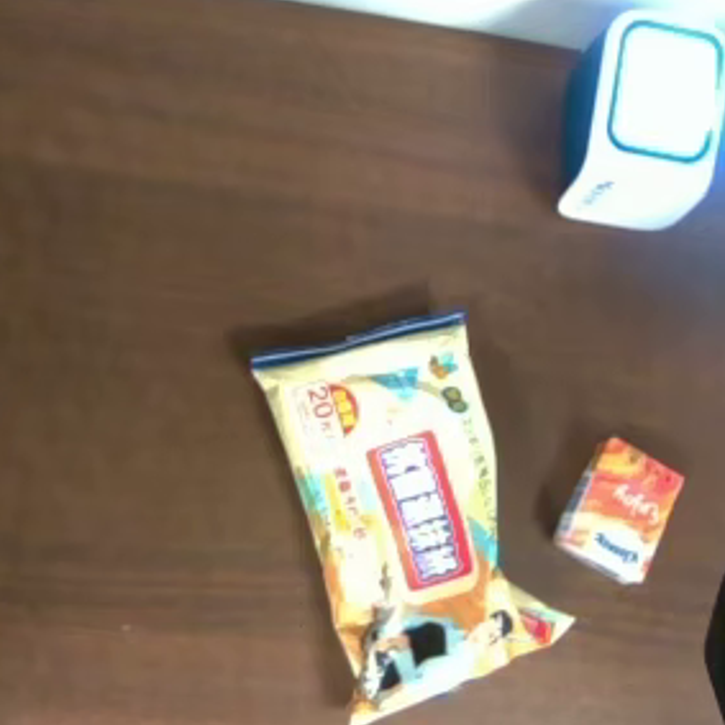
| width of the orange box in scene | 58 mm |
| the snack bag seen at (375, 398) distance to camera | 498 mm |
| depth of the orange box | 515 mm |
